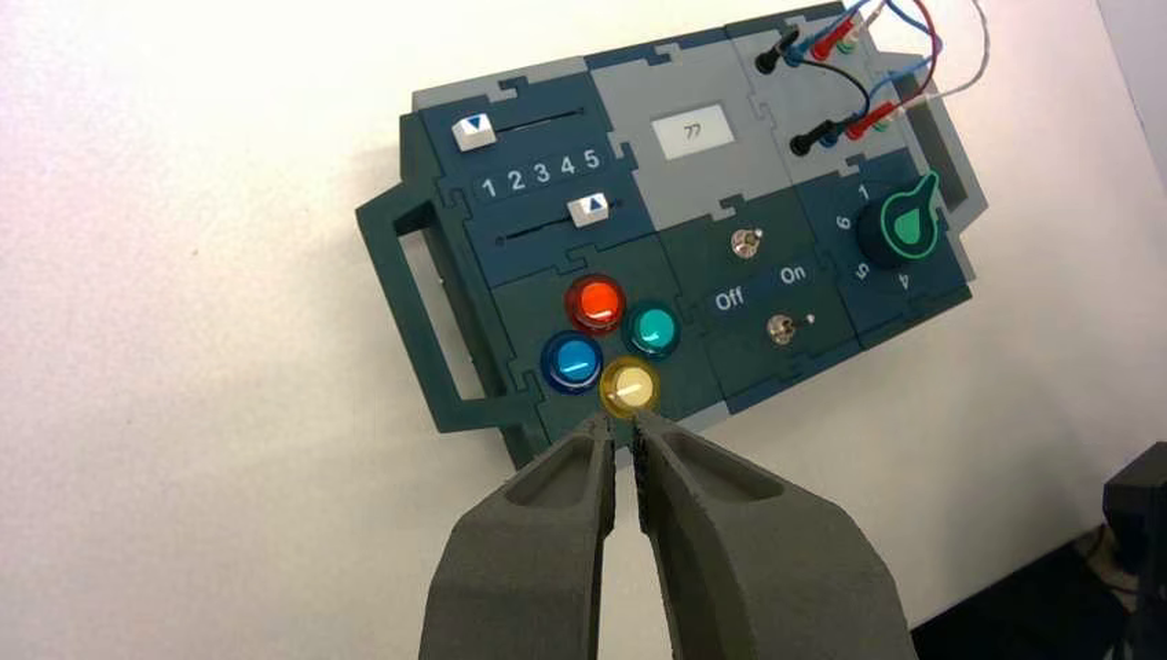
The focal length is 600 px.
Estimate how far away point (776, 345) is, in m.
0.345
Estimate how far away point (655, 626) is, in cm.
38.6
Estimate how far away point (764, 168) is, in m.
0.363
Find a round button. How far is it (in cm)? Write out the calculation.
Pixel: (599, 303)
Opposite edges: (566, 305), (625, 305)
Span in pixels = 625 - 566 = 59 px
Real span ~ 3.1 cm
Depth = focal length * real span / span in pixels = 600 * 3.1 / 59 = 31.5 cm
